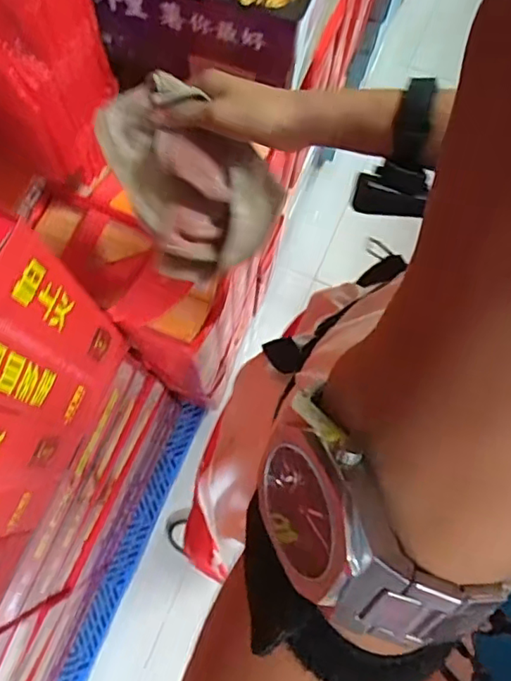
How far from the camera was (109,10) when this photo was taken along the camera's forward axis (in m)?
0.61

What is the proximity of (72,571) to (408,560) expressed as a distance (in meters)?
1.07

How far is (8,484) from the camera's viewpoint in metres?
0.56

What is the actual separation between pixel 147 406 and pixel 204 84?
0.71 m

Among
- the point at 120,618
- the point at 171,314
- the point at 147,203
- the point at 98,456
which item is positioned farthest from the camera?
the point at 120,618

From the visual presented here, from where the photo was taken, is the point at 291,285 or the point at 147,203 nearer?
the point at 147,203

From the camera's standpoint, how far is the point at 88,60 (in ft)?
1.83

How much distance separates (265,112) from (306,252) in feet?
3.71

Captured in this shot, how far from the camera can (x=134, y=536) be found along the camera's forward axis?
1.45 meters

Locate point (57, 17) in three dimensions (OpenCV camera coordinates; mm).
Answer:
(-180, -295, 482)

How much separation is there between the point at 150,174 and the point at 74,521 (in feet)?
2.06

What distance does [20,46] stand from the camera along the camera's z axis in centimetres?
47.8

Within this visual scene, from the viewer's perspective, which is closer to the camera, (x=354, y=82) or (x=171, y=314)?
(x=171, y=314)

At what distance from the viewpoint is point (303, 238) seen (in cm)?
154.7

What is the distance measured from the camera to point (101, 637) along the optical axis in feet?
4.60

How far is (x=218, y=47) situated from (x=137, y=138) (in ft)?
0.66

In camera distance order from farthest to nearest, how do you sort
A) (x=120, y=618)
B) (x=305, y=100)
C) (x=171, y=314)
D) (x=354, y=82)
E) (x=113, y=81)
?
(x=120, y=618) > (x=354, y=82) > (x=171, y=314) > (x=113, y=81) > (x=305, y=100)

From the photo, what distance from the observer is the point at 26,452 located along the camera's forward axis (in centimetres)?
57.5

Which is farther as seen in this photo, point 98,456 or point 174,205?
point 98,456

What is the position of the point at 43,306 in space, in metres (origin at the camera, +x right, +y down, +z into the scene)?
(-0.178, -0.029, 0.461)

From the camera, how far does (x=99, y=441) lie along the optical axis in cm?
91.6

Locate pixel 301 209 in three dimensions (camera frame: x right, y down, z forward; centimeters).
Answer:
(11.8, -34.4, 147.1)

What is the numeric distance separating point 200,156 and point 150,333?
25.6 cm
